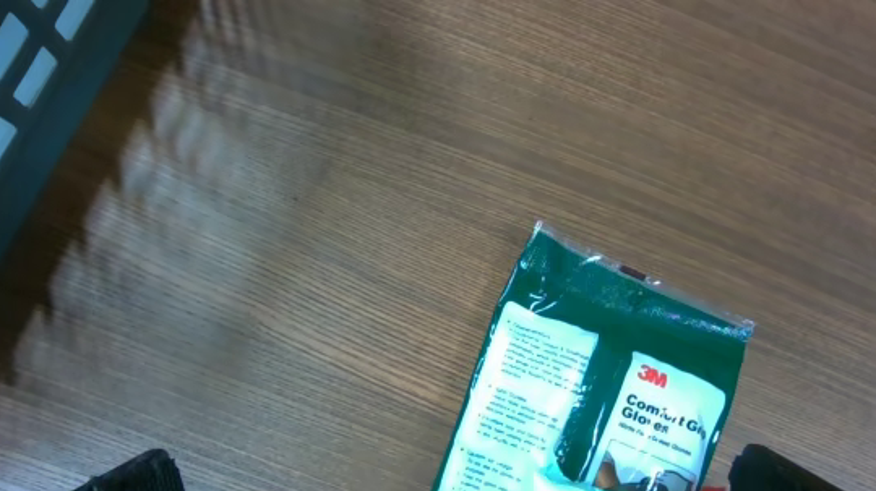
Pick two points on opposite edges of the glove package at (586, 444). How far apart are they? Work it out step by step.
True span ≈ 12.8 cm
Endpoints: (464, 401), (701, 485)
Span in pixels = sqrt((701 - 464)^2 + (485 - 401)^2) = 251 px
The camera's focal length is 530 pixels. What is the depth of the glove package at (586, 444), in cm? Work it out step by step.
Distance = focal length * true span / span in pixels = 530 * 12.8 / 251 = 27.0 cm
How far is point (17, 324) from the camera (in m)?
0.263
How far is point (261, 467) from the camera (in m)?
0.262
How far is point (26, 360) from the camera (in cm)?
26.1
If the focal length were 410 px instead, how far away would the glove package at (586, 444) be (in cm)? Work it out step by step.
Distance = focal length * true span / span in pixels = 410 * 12.8 / 251 = 20.9 cm
